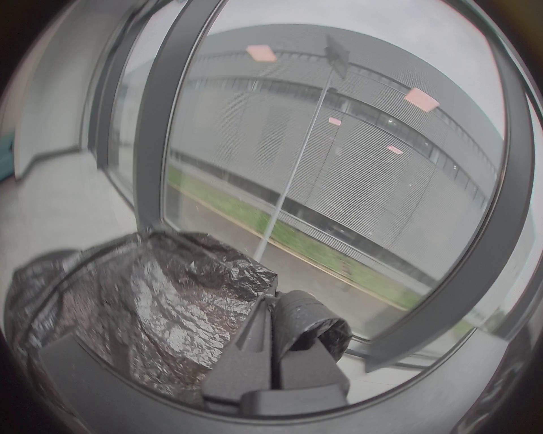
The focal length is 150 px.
Say the depth of point (400,176). Measure in centimetres. Number only.
33.9
What distance separates point (298,220) from the camera (centimetres)? Number only.
49.4
Depth estimate for point (341,195), please. Measure in centimetres. Number only.
42.1
For point (235,159) and point (343,172), how much farther from the camera is the first (centimetres)? Number only.
10.9
